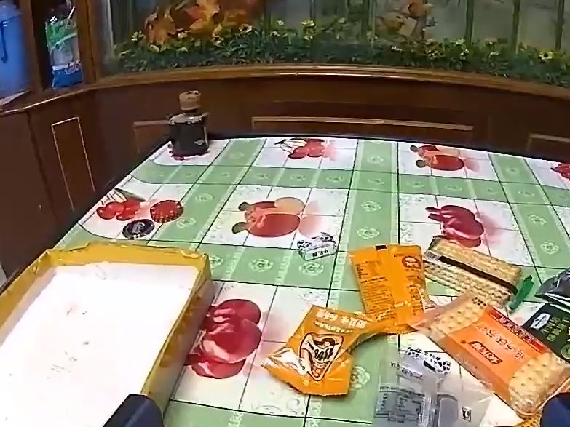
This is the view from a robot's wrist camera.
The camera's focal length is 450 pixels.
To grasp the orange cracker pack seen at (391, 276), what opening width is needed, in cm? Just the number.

5.4

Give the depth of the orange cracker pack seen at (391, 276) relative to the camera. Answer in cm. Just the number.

37.2

